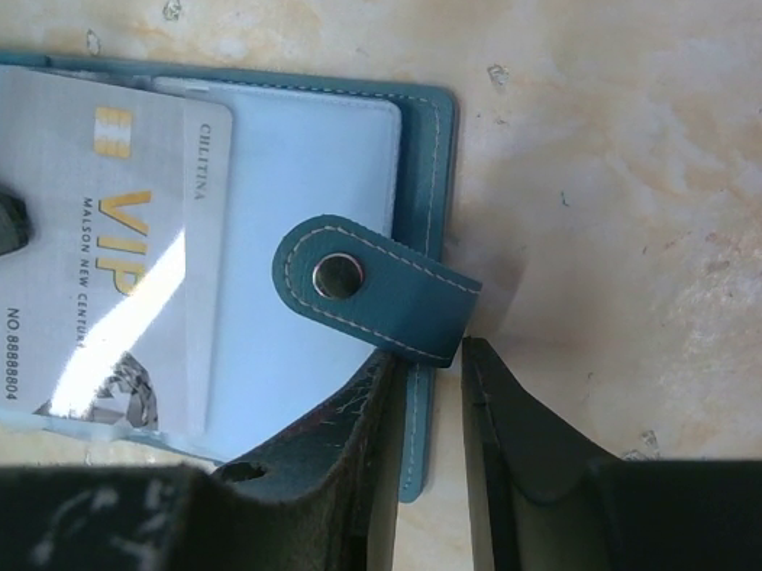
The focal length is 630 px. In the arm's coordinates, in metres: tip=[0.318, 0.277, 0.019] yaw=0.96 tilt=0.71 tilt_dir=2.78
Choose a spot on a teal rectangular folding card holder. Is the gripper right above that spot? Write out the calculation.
Teal rectangular folding card holder: pixel (338, 287)
Spot straight below the gripper: (435, 348)
Error right in the picture ≈ -0.015 m
Error up in the picture ≈ 0.019 m
Picture right, in the arm's axes = (cos(yaw), sin(yaw)) = (cos(0.96), sin(0.96)) = (0.574, 0.819)
Picture up, in the arm's axes = (-sin(yaw), cos(yaw)) = (-0.819, 0.574)
Move = error right × picture right + error up × picture up = -0.015 × (0.574, 0.819) + 0.019 × (-0.819, 0.574) = (-0.024, -0.001) m
New position = tip + move = (0.318, 0.277) + (-0.024, -0.001) = (0.294, 0.276) m
Length of the move = √((-0.024)² + (-0.001)²) = 0.024 m
Lined up (within 0.02 m)? 0.024 ≥ 0.02, so no
